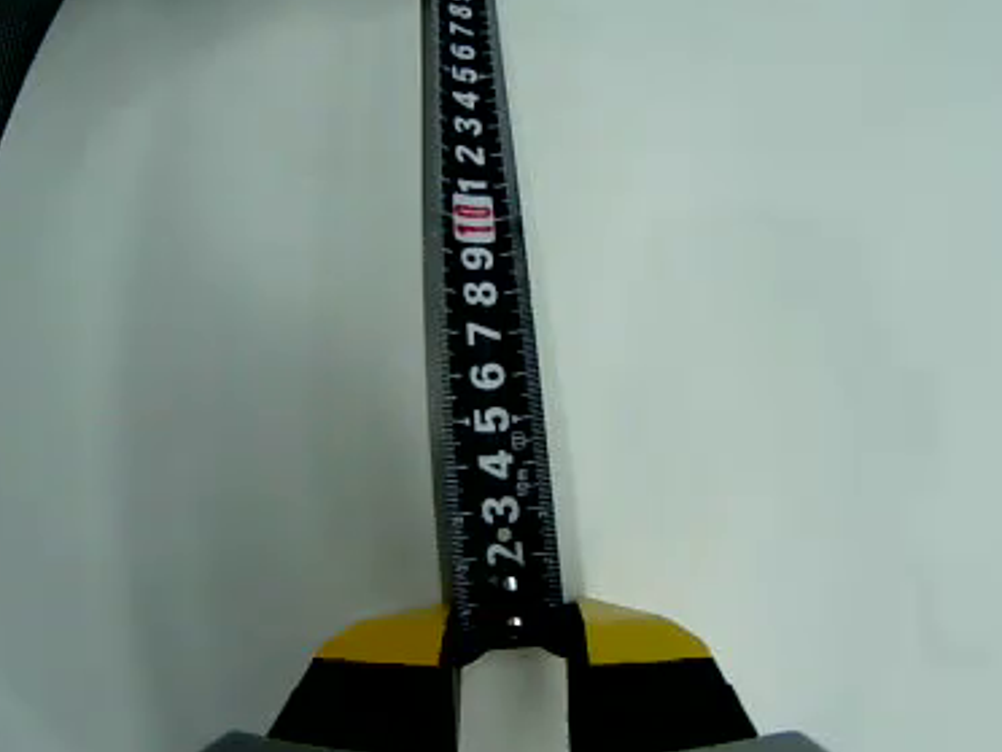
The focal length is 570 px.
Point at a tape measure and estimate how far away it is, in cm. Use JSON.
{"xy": [488, 411], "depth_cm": 12.4}
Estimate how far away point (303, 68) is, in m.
0.169
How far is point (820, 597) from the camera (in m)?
0.123
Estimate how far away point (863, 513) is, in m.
0.128
